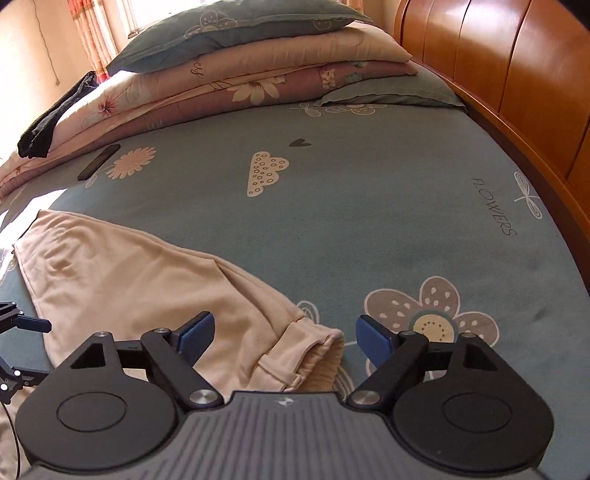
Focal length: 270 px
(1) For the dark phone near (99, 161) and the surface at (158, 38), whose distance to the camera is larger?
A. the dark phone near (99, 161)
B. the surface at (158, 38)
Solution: A
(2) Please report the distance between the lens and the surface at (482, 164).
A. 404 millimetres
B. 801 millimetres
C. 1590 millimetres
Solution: A
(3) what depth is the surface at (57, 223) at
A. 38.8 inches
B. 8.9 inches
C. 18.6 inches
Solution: C
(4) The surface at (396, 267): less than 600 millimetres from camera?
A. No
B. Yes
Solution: B
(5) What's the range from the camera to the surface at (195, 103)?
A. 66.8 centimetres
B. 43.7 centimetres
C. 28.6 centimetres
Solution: A
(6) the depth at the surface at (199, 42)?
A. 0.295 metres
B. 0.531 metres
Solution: B
